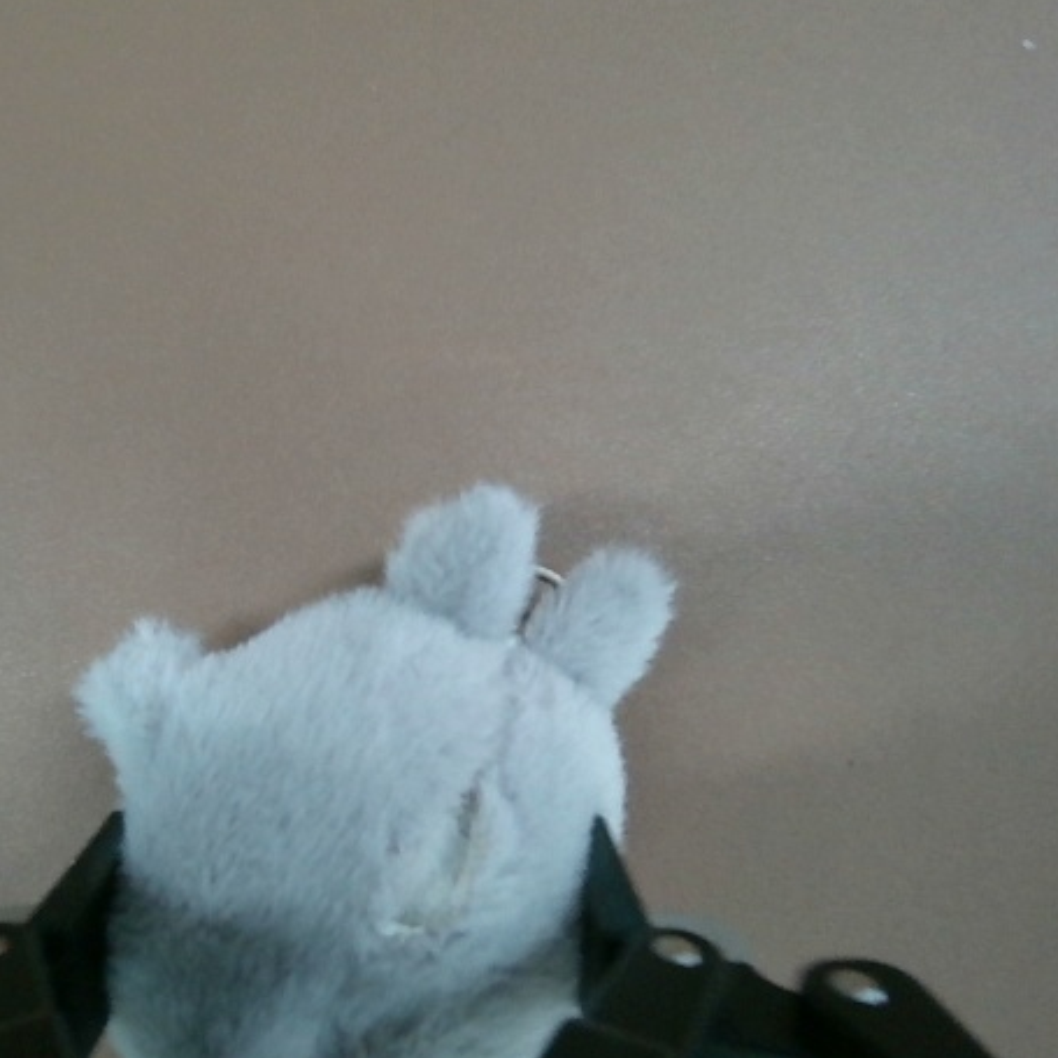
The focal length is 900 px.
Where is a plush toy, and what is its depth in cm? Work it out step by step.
Position in the image: (359, 791)
Opposite edges: (117, 787), (624, 787)
Apparent size = 624 − 117 = 507 px
Actual size ≈ 8.1 cm
Distance = focal length × actual size / apparent size = 900 × 8.1 / 507 = 14.4 cm
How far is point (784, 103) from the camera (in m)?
0.196
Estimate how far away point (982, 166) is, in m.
0.196
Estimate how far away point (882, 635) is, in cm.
18.4
